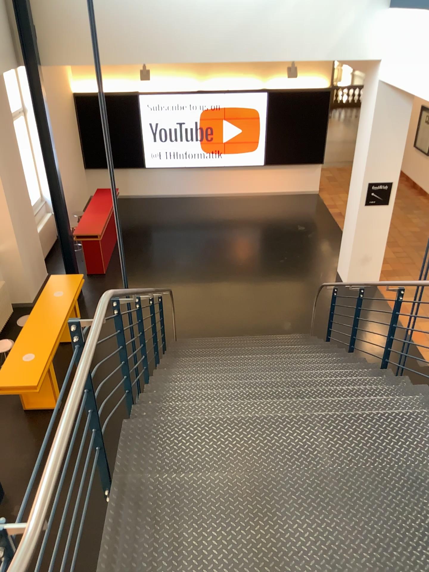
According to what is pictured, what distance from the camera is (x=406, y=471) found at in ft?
8.13

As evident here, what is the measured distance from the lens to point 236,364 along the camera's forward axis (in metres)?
4.40

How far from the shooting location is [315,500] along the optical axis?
2.34 m

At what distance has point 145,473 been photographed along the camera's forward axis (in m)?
2.48

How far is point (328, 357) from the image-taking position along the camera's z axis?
4863mm

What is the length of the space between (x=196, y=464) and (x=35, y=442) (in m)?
1.07

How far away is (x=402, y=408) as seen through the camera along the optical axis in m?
2.89

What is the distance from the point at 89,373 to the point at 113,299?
60 centimetres

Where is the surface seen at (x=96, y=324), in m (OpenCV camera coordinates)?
(-0.47, 0.18, 1.89)

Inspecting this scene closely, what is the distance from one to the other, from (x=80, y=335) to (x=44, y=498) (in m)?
0.69

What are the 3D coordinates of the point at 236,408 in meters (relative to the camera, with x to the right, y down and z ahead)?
(0.15, 0.82, 3.01)

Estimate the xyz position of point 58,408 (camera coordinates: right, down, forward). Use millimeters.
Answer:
(-532, 442, 1618)

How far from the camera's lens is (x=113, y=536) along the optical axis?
219 cm

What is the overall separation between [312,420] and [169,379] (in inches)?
51.7

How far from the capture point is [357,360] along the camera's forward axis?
480 cm

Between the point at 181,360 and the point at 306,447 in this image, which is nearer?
the point at 306,447

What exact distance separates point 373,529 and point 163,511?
0.99 m

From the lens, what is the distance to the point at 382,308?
4.84m

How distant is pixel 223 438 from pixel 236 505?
0.43 metres
